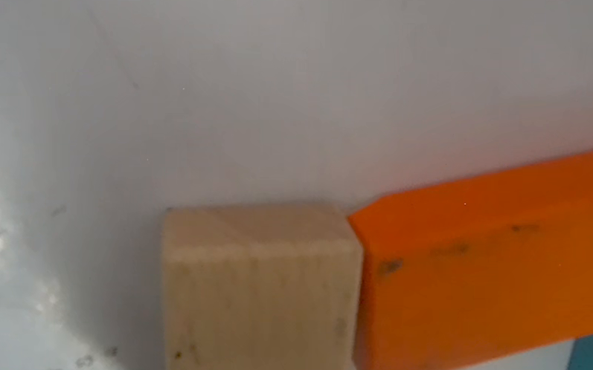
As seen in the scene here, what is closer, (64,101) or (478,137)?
(64,101)

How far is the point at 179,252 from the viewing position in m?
0.069

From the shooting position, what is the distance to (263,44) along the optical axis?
0.236ft

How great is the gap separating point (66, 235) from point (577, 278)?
8.5 cm

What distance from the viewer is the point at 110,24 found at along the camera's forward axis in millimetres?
65

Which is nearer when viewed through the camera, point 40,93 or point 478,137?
point 40,93

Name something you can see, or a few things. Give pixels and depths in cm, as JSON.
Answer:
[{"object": "beige block", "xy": [253, 356], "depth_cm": 7.5}, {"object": "orange block", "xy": [589, 241], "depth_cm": 8.6}]

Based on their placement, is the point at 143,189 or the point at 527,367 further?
the point at 527,367

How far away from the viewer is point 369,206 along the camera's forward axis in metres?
0.086

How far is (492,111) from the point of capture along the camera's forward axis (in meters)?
0.087

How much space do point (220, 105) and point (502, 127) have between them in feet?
0.159

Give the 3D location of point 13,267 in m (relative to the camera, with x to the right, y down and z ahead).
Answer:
(-0.045, 0.012, 0.076)

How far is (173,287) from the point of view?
6.9 cm

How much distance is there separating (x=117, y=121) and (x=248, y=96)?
0.020 metres

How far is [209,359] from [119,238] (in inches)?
0.91

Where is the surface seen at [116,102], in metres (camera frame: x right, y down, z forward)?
(-0.026, -0.011, 0.070)

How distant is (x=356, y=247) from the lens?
0.073 metres

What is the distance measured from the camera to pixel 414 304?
0.083 meters
